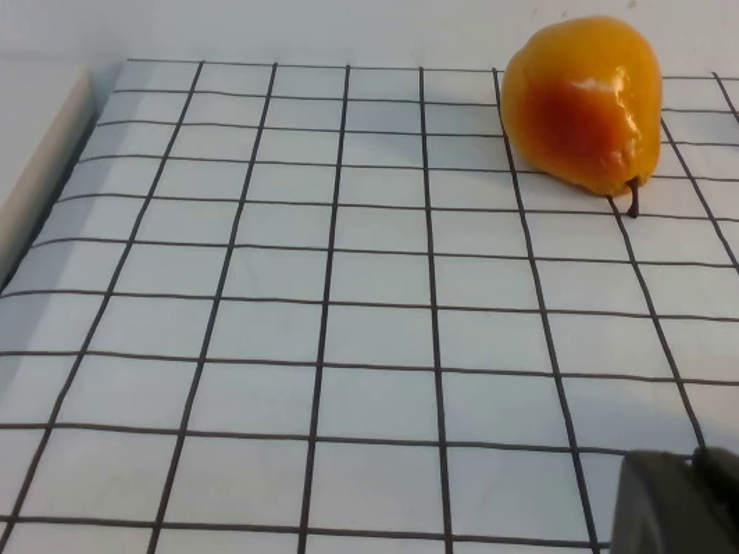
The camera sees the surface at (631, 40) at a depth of 0.433 m.
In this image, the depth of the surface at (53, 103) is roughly 0.524 m.
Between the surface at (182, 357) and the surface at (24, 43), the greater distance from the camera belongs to the surface at (24, 43).
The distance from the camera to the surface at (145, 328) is 0.368 m.
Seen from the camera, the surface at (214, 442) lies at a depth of 0.320 m.
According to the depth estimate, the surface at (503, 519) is 0.297 m from the camera.
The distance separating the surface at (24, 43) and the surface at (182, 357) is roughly 0.327 m.
